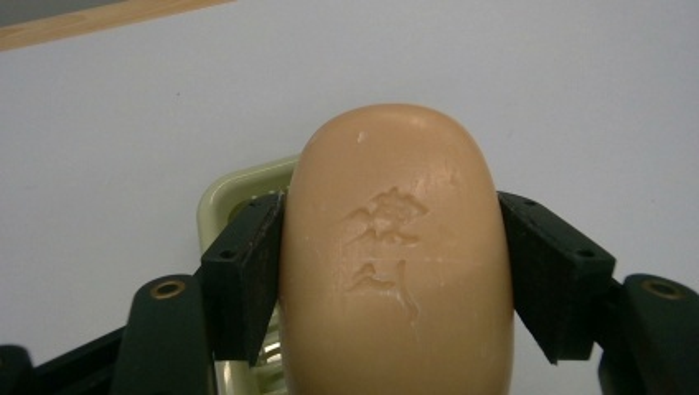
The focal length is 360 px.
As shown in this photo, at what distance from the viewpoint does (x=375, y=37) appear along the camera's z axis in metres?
0.26

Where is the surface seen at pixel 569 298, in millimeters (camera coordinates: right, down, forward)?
(42, 19, 67)

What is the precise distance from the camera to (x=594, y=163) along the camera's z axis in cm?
20.1

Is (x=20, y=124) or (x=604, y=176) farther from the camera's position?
(x=20, y=124)

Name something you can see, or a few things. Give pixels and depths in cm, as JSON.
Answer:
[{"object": "peach-coloured soap bar", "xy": [396, 247], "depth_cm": 7.1}, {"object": "pale green soap dish", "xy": [226, 193], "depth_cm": 16.2}]

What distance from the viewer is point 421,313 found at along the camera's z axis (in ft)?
0.22

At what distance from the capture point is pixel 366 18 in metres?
0.27

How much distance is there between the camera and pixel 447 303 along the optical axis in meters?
0.07

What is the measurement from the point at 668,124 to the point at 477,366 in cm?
23.6

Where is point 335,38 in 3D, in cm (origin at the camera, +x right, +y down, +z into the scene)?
(-0.9, -11.5, 25.8)

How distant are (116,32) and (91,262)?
0.19 metres

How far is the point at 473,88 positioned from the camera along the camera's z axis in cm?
23.1

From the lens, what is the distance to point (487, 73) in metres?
0.24

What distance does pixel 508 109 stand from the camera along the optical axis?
0.22 m

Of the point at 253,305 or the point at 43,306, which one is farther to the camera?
the point at 43,306

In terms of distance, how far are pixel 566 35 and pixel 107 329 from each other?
0.34 metres

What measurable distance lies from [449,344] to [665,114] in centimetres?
24.5

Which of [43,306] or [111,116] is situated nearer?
[43,306]
